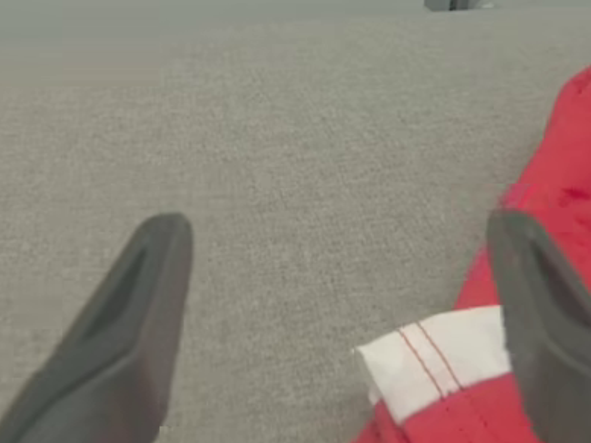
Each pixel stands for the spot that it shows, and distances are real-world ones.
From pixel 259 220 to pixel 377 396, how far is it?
9.7 centimetres

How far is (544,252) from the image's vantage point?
0.091m

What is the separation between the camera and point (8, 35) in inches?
26.40

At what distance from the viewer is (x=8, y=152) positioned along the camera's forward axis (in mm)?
292

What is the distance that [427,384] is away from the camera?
0.529ft

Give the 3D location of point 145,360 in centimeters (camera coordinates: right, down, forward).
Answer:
(-1.6, 1.5, 8.1)

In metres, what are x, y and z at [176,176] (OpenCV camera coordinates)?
(-0.042, -0.016, 0.272)

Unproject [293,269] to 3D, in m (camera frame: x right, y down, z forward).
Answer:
(0.000, 0.015, 0.231)

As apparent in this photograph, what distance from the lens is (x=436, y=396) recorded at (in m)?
0.159

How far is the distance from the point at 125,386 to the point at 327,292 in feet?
0.484

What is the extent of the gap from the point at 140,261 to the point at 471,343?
0.098 meters

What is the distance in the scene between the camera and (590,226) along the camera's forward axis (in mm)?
213

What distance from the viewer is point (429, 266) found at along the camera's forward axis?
23.0 cm

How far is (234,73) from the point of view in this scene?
0.350 meters

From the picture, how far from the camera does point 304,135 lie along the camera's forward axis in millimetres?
292
